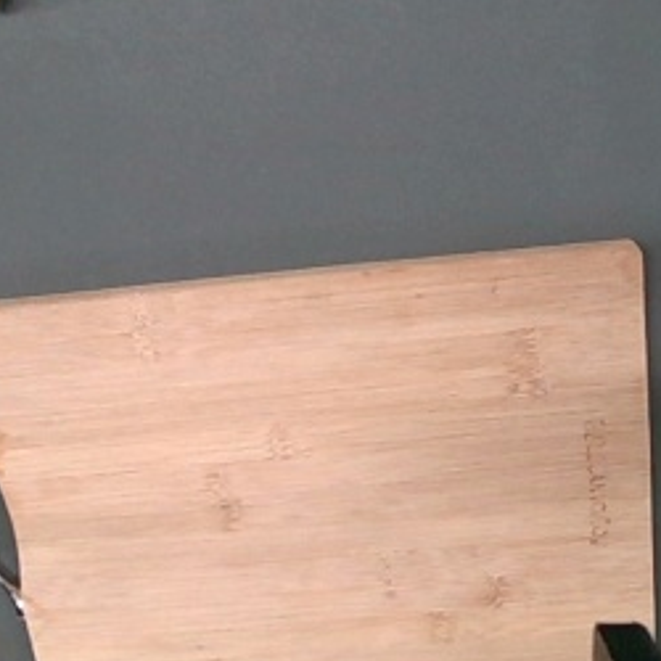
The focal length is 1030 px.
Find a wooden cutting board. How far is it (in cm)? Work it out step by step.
Location: (339, 485)
Opposite edges: (12, 518), (650, 460)
Size in the image = √((650 - 12)² + (518 - 460)²) = 641 px
True size ≈ 32.5 cm
Depth = focal length · true size / size in the image = 1030 · 32.5 / 641 = 52.2 cm
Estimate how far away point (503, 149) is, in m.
0.478
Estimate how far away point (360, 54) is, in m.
0.469
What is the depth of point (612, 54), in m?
0.464
